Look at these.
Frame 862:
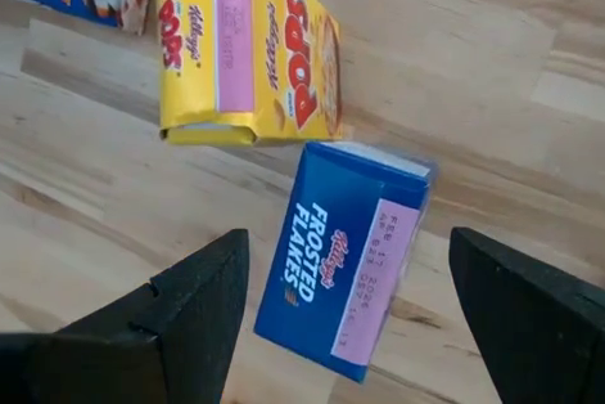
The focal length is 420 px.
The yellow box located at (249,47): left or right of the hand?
Left, as far as I can tell.
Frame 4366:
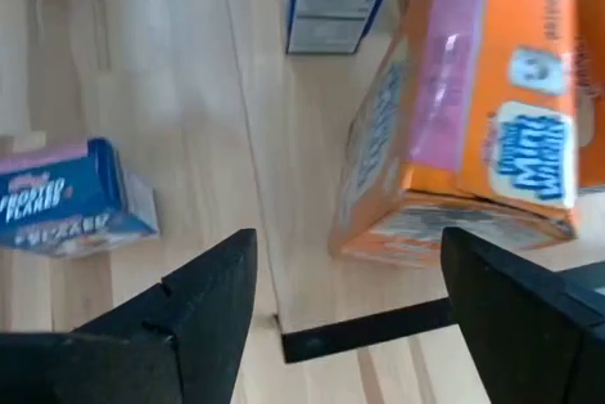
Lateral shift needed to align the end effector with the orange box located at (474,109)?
Maybe 1.0 inches to the right.
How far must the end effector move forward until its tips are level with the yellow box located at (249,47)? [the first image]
That'd be 2.0 inches.
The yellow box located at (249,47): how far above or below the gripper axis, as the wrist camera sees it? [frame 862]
That's 1.8 inches up, gripper frame.
